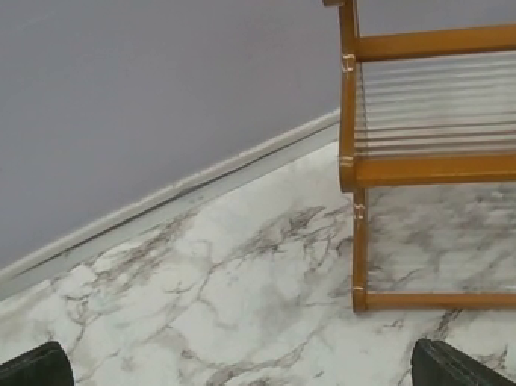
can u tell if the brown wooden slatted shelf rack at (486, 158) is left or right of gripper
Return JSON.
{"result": "right"}

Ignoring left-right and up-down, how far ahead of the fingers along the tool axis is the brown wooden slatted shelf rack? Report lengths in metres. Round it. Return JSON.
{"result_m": 0.25}

